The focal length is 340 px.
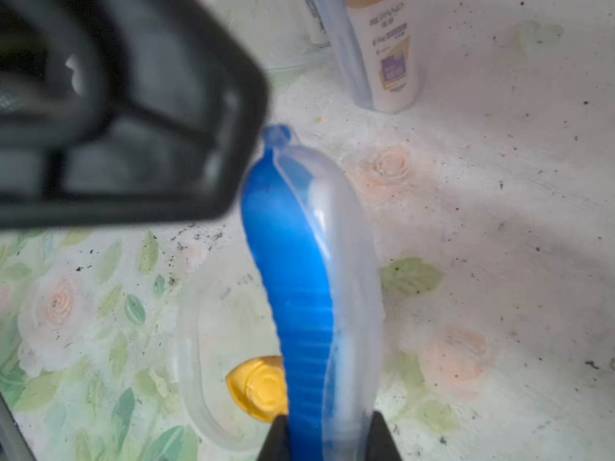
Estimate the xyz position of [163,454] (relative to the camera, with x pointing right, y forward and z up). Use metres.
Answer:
(-0.115, 0.276, -0.168)

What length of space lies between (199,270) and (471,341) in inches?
9.19

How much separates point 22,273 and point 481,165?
49.5 centimetres

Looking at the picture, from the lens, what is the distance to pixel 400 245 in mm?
259

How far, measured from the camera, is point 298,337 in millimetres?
75

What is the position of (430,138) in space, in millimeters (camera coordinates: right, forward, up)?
(103, 277, 71)

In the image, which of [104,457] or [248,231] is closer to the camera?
[248,231]

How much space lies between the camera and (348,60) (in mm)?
260

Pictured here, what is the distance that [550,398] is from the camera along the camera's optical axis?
196 millimetres

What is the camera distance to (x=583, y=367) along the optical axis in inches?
7.67

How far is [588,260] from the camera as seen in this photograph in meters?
0.210

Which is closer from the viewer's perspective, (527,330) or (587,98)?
(527,330)

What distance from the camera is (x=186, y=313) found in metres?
0.309

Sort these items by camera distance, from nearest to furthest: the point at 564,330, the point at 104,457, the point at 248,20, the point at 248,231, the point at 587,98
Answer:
the point at 248,231
the point at 564,330
the point at 587,98
the point at 104,457
the point at 248,20

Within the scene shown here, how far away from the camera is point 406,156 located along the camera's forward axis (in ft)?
0.917

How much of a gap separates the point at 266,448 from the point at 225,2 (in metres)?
0.479

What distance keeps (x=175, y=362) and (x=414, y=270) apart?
0.707 ft

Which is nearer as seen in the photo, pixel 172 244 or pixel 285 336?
pixel 285 336

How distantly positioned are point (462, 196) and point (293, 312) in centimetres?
22.0

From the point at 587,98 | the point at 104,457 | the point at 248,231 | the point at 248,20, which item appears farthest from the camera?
the point at 248,20

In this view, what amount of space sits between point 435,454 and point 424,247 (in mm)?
128

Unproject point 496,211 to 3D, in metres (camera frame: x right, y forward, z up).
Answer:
(0.139, 0.240, 0.013)

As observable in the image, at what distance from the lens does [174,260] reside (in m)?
0.332
